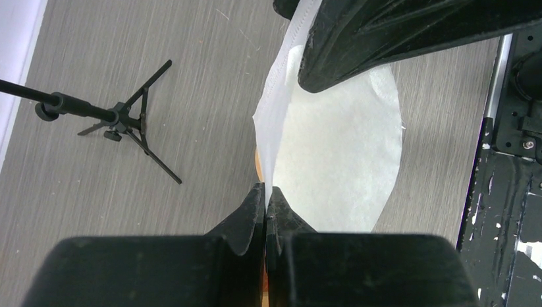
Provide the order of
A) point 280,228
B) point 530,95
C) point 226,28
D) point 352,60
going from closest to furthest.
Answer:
1. point 280,228
2. point 352,60
3. point 530,95
4. point 226,28

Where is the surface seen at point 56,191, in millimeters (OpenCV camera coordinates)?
(-346, 61, 453)

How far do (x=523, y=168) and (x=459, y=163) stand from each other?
75 mm

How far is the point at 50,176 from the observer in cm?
45.6

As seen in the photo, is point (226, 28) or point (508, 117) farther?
point (226, 28)

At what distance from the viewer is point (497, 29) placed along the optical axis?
8.5 centimetres

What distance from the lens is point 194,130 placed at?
1.403 ft

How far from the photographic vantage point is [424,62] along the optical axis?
0.389 m

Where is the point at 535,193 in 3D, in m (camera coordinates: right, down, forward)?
(0.332, 0.050, 0.354)

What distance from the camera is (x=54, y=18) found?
18.80 inches

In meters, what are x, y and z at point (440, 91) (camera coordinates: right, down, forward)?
(0.230, -0.084, 0.383)

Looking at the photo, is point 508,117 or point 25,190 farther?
point 25,190

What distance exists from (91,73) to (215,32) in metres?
0.216

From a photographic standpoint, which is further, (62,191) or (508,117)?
(62,191)

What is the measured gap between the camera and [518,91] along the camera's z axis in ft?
1.170

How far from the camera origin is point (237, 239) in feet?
0.250

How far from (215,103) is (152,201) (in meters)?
0.176

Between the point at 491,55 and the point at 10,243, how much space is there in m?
0.774

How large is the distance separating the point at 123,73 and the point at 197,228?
0.273 meters

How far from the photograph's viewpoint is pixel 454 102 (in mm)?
380

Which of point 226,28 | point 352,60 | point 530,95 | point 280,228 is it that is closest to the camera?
point 280,228

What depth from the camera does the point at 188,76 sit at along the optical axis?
436 mm

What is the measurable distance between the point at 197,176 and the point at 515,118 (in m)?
0.431
